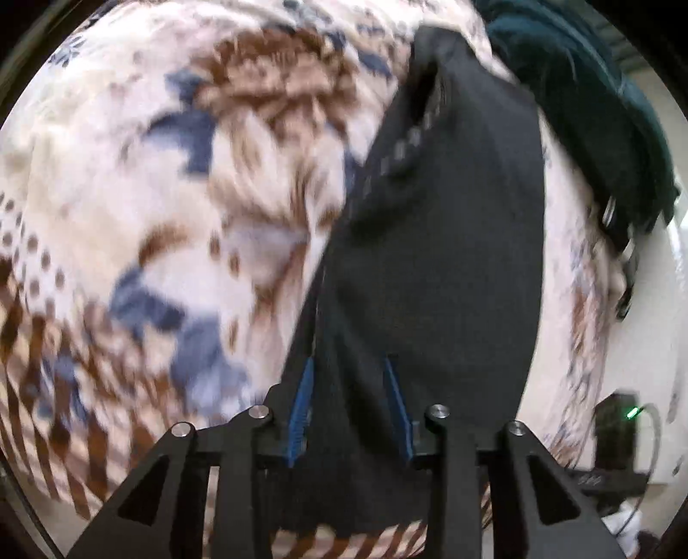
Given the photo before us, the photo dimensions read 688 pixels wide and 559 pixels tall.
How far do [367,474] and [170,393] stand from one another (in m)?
0.12

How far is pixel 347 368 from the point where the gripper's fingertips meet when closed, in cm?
0.9

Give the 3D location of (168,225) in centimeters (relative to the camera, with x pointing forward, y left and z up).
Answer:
(10.4, 8.3, 3.3)

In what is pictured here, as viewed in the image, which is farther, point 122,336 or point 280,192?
point 280,192

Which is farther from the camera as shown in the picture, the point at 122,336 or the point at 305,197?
the point at 305,197

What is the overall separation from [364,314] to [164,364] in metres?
0.11

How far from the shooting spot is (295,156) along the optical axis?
134mm

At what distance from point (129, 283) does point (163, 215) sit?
0.119ft

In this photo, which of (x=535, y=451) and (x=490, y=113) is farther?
(x=490, y=113)

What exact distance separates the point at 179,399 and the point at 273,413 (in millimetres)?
57

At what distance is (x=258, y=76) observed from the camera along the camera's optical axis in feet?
0.41

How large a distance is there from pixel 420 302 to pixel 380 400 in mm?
63

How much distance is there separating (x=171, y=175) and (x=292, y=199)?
6.7 centimetres

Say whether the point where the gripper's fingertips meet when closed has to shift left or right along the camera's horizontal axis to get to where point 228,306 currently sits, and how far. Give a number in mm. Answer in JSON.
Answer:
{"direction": "left", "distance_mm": 53}

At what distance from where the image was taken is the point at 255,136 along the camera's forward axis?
0.12 metres

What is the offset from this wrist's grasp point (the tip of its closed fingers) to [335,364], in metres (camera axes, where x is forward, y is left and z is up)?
(0.006, 0.004, -0.002)

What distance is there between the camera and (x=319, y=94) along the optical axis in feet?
0.47

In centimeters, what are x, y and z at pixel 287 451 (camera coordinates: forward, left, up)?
(6.8, 1.7, -4.6)

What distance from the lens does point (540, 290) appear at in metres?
0.22

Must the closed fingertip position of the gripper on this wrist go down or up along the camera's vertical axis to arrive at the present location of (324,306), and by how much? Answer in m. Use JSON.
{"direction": "up", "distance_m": 0.028}

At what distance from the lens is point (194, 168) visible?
11.0cm

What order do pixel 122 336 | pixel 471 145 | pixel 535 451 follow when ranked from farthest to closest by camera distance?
pixel 471 145 > pixel 122 336 > pixel 535 451

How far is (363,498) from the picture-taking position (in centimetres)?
13.7

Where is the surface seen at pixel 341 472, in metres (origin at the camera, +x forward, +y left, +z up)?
(0.134, 0.002, -0.106)

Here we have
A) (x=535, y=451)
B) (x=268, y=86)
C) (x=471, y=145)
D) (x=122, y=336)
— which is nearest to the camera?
(x=535, y=451)

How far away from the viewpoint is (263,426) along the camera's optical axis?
0.242ft

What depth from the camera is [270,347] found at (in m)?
0.12
